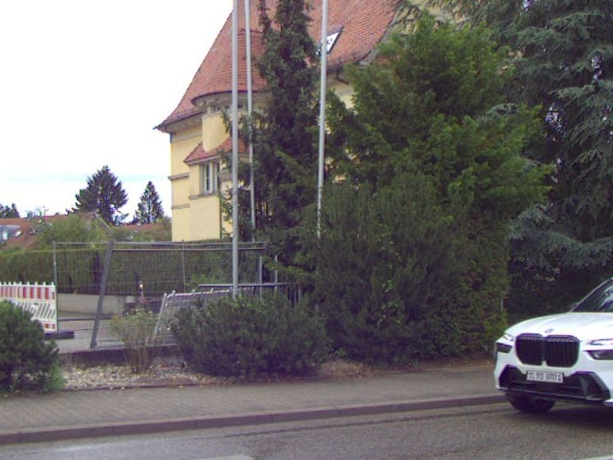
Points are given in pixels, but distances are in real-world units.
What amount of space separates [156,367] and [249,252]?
4.33 m

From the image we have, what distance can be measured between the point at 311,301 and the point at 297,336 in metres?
1.90

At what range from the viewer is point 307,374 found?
12.5 m

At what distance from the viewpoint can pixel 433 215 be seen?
13.5 metres

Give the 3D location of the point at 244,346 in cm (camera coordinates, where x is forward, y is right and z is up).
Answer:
(1165, -90, -160)

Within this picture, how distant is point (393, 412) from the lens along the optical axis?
1017 centimetres

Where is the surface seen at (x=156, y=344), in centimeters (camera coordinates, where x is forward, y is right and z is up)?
(1225, -230, -168)

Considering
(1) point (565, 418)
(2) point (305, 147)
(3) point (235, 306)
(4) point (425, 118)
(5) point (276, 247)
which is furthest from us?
(2) point (305, 147)

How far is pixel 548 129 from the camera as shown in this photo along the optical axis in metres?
24.8

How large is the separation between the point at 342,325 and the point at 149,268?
447 inches

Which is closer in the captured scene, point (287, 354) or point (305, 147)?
point (287, 354)

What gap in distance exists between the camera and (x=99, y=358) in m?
12.2

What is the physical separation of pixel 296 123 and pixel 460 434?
30.0ft

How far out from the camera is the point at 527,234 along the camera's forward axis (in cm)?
2121

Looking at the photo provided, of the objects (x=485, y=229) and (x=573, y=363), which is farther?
(x=485, y=229)

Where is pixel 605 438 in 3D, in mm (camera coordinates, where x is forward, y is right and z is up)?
(8619, 2919, -2008)

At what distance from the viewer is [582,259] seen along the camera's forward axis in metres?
20.8

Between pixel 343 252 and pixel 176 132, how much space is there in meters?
28.7

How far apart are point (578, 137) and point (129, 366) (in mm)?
16495

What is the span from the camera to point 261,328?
12.0 meters

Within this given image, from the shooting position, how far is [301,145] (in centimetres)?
1678

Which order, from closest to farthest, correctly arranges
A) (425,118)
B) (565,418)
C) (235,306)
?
(565,418)
(235,306)
(425,118)

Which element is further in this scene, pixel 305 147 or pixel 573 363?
pixel 305 147
